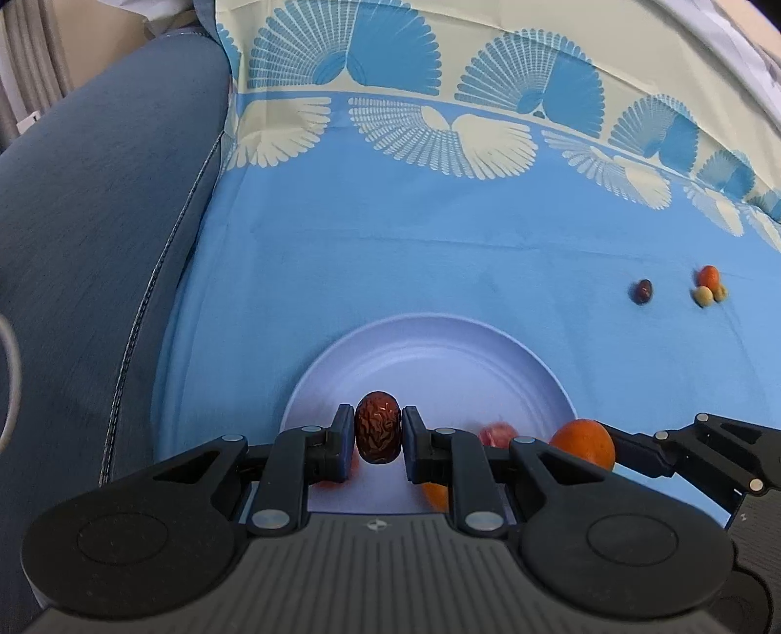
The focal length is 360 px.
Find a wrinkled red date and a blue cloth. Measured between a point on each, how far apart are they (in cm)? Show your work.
Wrinkled red date: at (377, 433), depth ≈ 13.5 cm
Blue cloth: at (391, 264), depth ≈ 31.8 cm
Difference in the image plane ≈ 9.6 cm
Depth difference = 31.8 - 13.5 = 18.3 cm
Total distance = √(difference in the image plane² + depth difference²) = √(9.6² + 18.3²) = 20.7 cm
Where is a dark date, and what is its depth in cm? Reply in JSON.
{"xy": [643, 290], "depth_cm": 31.3}
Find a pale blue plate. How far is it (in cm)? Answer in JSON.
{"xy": [440, 351], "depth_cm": 25.8}
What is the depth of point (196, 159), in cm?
30.8
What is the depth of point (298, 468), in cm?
7.9
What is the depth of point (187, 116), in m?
0.277
